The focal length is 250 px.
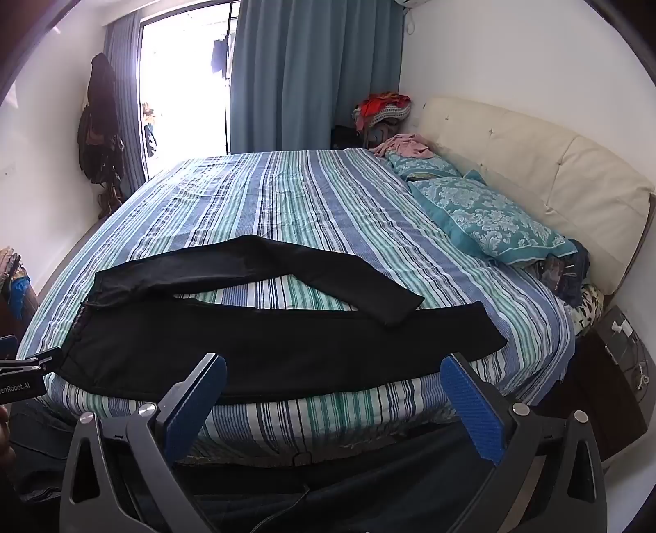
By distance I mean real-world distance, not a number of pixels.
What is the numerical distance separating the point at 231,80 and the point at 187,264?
2235 mm

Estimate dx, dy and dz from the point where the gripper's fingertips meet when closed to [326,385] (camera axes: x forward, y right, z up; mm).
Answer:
(212, -8, -111)

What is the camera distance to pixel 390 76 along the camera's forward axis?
1.915 m

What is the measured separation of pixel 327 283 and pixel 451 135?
1275mm

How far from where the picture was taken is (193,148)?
2.464 m

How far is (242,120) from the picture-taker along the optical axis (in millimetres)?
1945

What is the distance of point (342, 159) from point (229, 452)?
1.572 meters

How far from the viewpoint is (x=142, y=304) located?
409mm

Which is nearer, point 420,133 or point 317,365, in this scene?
point 317,365

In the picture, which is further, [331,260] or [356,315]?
[331,260]

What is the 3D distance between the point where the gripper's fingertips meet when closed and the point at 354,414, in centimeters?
25.6

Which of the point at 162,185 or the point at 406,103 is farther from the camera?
the point at 406,103

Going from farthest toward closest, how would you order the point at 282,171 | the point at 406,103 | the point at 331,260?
the point at 406,103 → the point at 282,171 → the point at 331,260

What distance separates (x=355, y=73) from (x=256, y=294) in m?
2.530

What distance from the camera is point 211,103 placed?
2.167 m

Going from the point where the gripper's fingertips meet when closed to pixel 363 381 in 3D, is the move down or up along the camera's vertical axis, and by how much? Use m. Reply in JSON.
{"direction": "down", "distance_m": 0.109}

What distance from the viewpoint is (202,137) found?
94.54 inches

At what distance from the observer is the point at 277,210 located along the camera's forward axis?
0.840 meters

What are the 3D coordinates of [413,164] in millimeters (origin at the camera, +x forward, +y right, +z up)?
(1211, 442, 641)

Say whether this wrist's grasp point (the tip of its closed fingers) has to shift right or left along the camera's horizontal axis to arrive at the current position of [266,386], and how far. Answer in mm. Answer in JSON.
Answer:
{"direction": "left", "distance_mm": 95}

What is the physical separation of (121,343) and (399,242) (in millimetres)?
729

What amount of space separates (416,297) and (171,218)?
2.722 feet

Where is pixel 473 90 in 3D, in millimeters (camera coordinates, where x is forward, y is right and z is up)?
(1035, 877, 1188)

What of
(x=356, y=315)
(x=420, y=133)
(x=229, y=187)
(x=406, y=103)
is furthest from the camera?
(x=406, y=103)

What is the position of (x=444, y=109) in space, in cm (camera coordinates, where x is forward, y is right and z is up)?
(119.8, 71.1, 108.9)

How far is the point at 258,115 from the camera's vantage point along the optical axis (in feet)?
6.486

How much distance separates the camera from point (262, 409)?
12.20 inches
